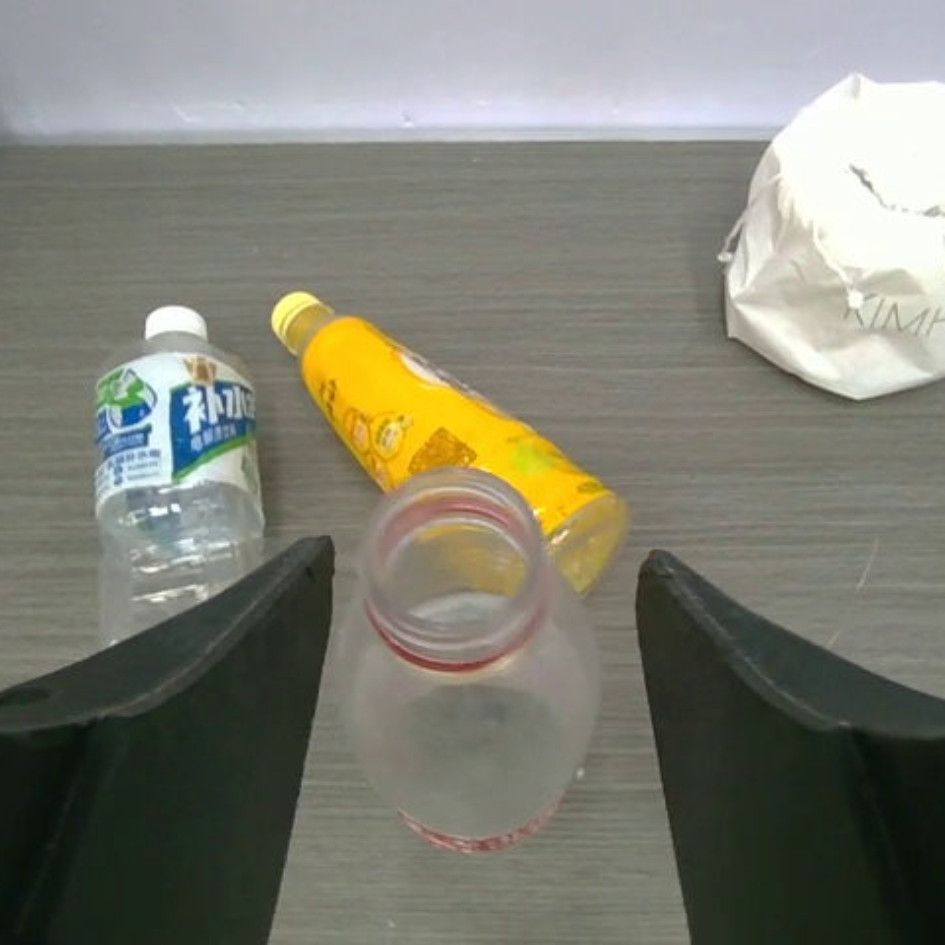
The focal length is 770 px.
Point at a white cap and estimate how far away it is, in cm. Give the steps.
Pixel: (174, 315)
Opposite edges: (146, 322), (205, 322)
Apparent span = 205 - 146 = 59 px
Physical span: about 2.8 cm
Distance = focal length * physical span / apparent span = 770 * 2.8 / 59 = 36.5 cm
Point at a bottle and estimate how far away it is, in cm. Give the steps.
Pixel: (180, 512)
Opposite edges: (96, 476), (257, 468)
Apparent span = sqrt((257 - 96)^2 + (476 - 468)^2) = 161 px
Physical span: about 6.5 cm
Distance = focal length * physical span / apparent span = 770 * 6.5 / 161 = 31.1 cm
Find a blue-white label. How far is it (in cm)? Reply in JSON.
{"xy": [174, 414], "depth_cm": 33.2}
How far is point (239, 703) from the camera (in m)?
0.098
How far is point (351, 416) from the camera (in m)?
0.352
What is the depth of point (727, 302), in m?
0.409
